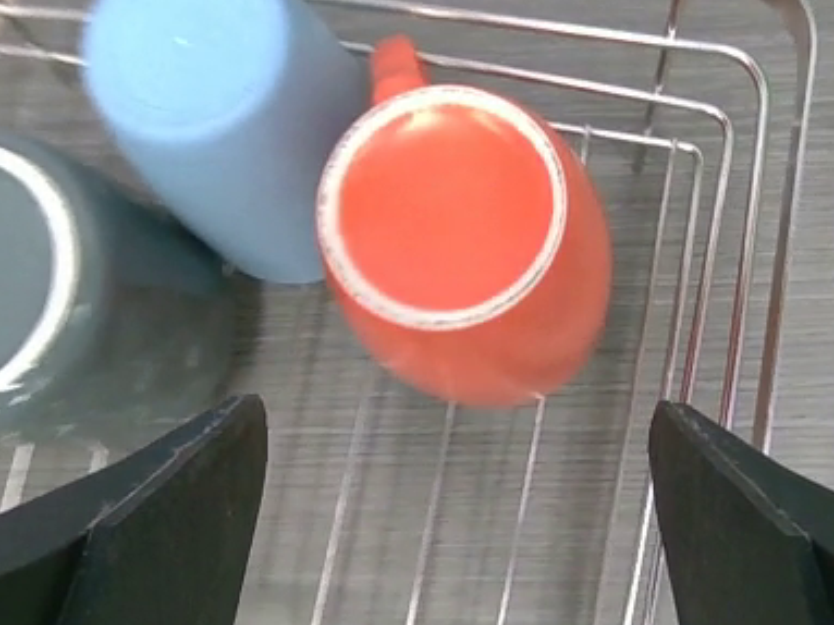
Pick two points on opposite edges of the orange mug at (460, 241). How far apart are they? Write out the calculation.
Real size ≈ 6.9 cm
Opposite edges: (390, 368), (532, 113)
Apparent size = √((532 - 390)² + (368 - 113)²) = 292 px
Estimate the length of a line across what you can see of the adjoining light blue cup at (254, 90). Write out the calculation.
Real size ≈ 6.1 cm
Opposite edges: (155, 191), (324, 21)
Apparent size = √((324 - 155)² + (191 - 21)²) = 240 px
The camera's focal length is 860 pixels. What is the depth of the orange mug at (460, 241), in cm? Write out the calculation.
Distance = focal length × real size / apparent size = 860 × 6.9 / 292 = 20.3 cm
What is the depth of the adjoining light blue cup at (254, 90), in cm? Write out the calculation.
Distance = focal length × real size / apparent size = 860 × 6.1 / 240 = 21.9 cm
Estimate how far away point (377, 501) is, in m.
0.31
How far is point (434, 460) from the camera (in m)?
0.31
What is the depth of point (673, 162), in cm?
32.0
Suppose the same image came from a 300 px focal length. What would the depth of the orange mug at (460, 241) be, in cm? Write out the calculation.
Distance = focal length × real size / apparent size = 300 × 6.9 / 292 = 7.1 cm
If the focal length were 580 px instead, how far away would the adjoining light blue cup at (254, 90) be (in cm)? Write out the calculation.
Distance = focal length × real size / apparent size = 580 × 6.1 / 240 = 14.7 cm
